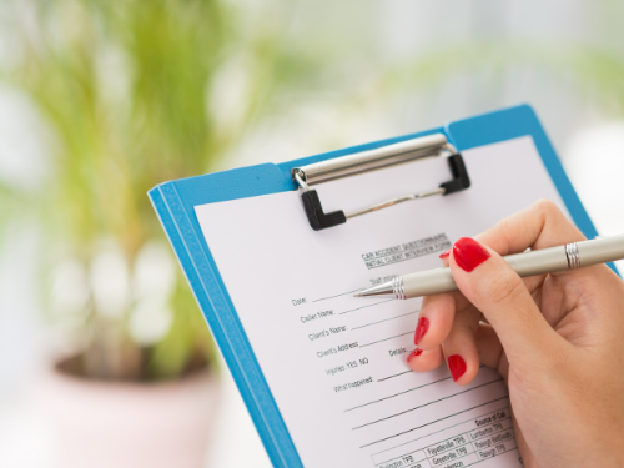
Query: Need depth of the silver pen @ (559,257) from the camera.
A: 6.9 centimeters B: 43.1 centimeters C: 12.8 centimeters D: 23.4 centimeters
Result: B
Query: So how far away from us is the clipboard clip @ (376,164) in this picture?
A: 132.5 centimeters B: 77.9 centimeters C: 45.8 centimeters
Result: C
